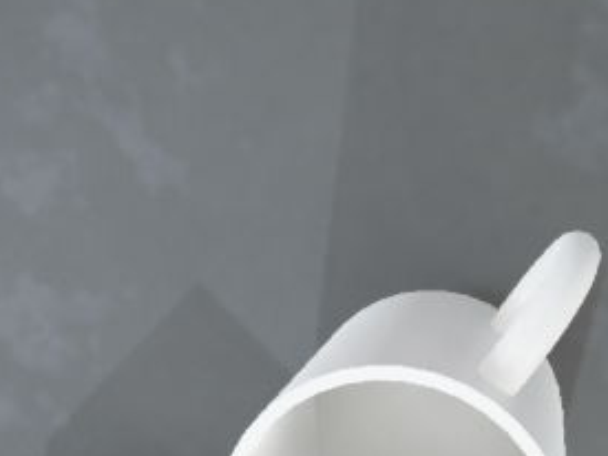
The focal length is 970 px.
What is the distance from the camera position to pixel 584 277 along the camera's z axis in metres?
0.208

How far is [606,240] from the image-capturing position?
26.9 cm

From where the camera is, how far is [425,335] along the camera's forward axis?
22.9cm

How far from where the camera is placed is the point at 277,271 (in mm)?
294

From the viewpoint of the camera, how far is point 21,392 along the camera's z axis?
0.320 m

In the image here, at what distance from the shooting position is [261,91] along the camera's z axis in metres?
0.289
